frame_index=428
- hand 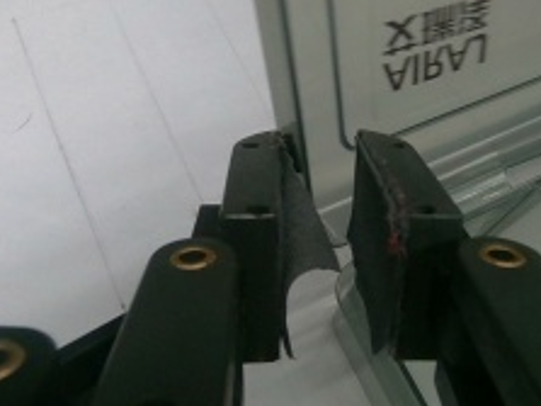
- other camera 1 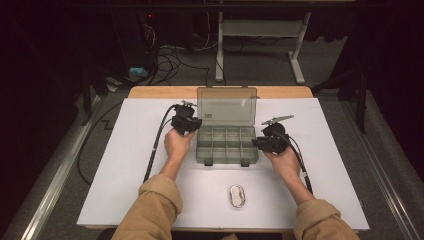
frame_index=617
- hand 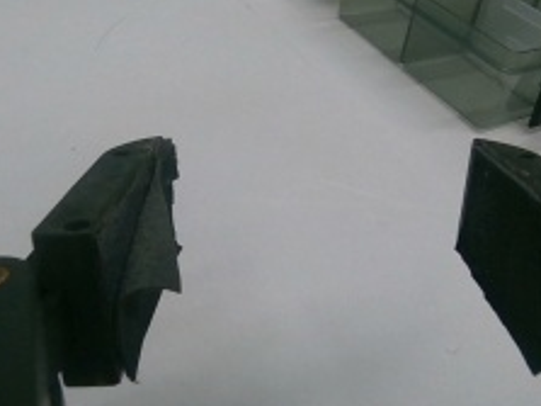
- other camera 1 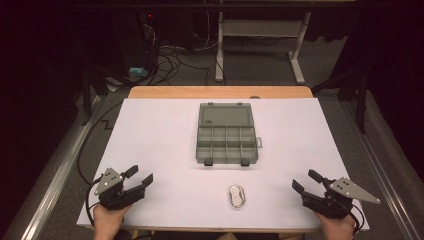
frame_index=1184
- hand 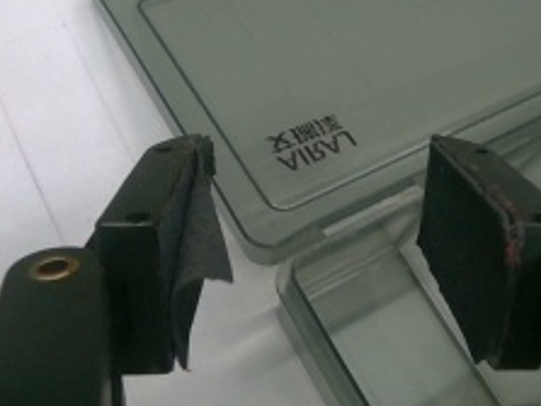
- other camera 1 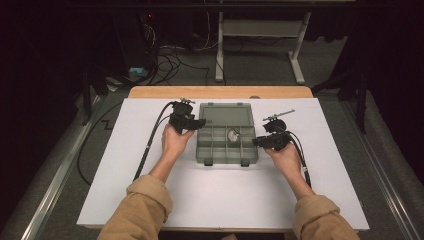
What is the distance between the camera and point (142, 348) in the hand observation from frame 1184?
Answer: 8.7 cm
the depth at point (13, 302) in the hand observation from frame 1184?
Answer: 7.1 cm
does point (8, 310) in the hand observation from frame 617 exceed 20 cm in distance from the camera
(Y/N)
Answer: N
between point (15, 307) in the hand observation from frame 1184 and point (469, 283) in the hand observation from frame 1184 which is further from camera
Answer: point (469, 283) in the hand observation from frame 1184
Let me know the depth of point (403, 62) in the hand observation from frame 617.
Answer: 38.3 cm
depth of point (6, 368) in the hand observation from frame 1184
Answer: 6.0 cm
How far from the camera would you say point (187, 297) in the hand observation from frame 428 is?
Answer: 6.9 cm
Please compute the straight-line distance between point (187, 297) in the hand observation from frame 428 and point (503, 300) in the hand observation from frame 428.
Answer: 4.1 cm
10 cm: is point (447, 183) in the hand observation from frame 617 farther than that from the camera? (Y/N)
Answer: Y
